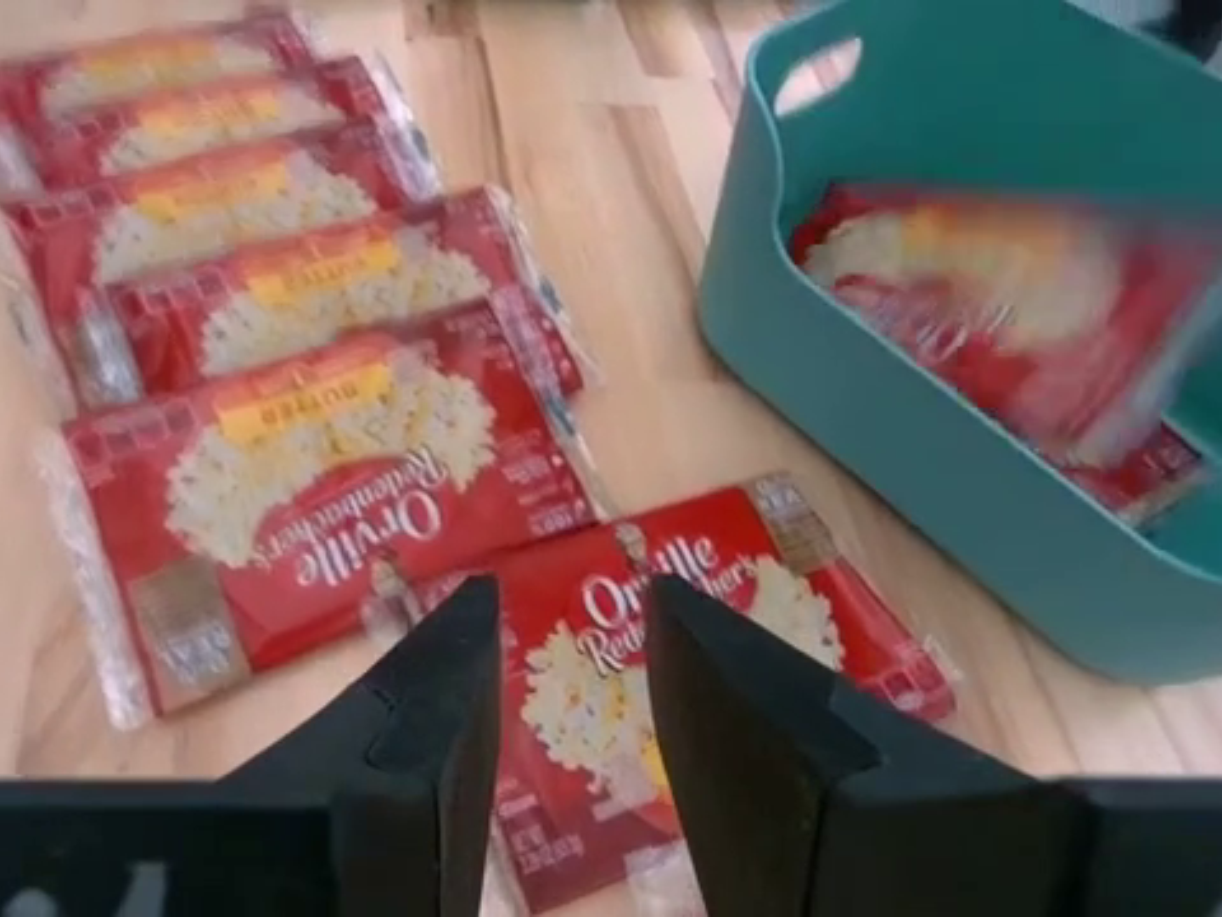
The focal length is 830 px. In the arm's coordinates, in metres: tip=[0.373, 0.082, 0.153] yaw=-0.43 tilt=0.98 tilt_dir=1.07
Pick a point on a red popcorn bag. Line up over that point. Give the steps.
Red popcorn bag: at (1055, 296)
Going straight down, the gripper lands at: (483, 843)
Error right in the image ≈ 0.207 m
Error up in the image ≈ 0.182 m
Image right, in the arm's axes = (cos(yaw), sin(yaw)) = (cos(-0.43), sin(-0.43)) = (0.909, -0.417)
Image up, in the arm's axes = (-sin(yaw), cos(yaw)) = (0.417, 0.909)
Move = error right * image right + error up * image up = 0.207 * (0.909, -0.417) + 0.182 * (0.417, 0.909) = (0.264, 0.079) m
Target = tip + move = (0.373, 0.082) + (0.264, 0.079) = (0.637, 0.161) m
Length of the move = sqrt(0.264^2 + 0.079^2) = 0.276 m
Lined up before the move (within 0.02 m)? 0.276 >= 0.02, so no
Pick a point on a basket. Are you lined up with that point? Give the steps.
Basket: at (1004, 92)
Going straight down, the gripper lands at: (483, 843)
Error right in the image ≈ 0.217 m
Error up in the image ≈ 0.293 m
Image right, in the arm's axes = (cos(yaw), sin(yaw)) = (cos(-0.43), sin(-0.43)) = (0.909, -0.417)
Image up, in the arm's axes = (-sin(yaw), cos(yaw)) = (0.417, 0.909)
Move = error right * image right + error up * image up = 0.217 * (0.909, -0.417) + 0.293 * (0.417, 0.909) = (0.319, 0.176) m
Target = tip + move = (0.373, 0.082) + (0.319, 0.176) = (0.692, 0.258) m
Length of the move = sqrt(0.319^2 + 0.176^2) = 0.364 m
Lined up (within 0.02 m)? 0.364 >= 0.02, so no
